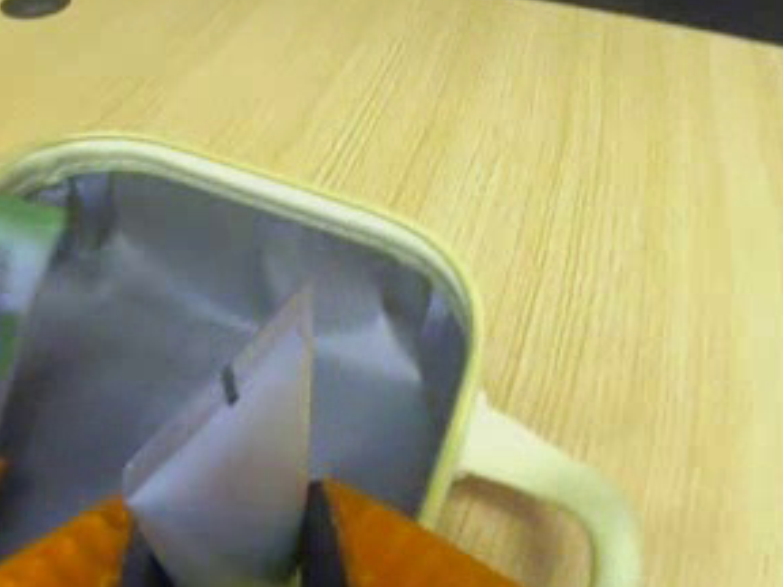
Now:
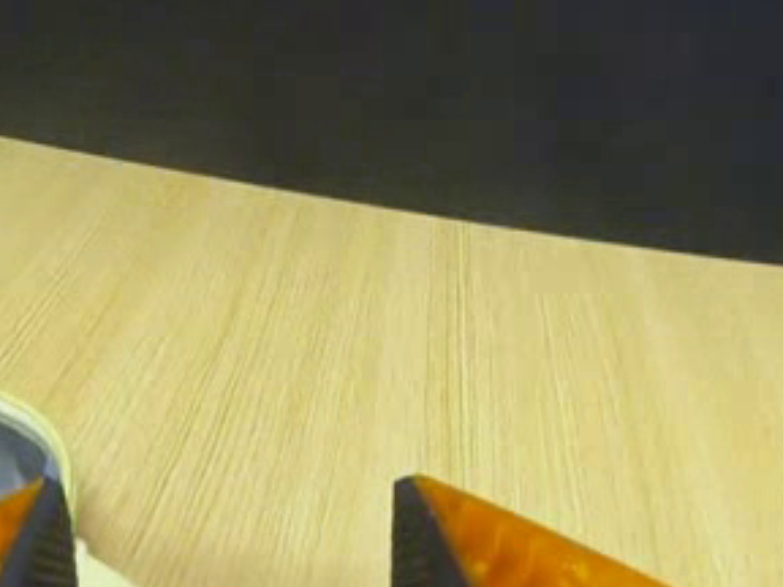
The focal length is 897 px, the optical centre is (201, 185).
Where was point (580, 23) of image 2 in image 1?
out of view
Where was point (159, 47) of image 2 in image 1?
out of view
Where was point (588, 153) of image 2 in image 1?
out of view
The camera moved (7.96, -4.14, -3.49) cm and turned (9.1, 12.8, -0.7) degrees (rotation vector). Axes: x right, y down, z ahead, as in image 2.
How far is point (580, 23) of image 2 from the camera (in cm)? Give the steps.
Match in image 1: out of view, so can't triangulate
Depth by eye ≈ 53.8 cm
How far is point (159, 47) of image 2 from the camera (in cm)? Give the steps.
Match in image 1: out of view, so can't triangulate
Depth by eye ≈ 63.7 cm
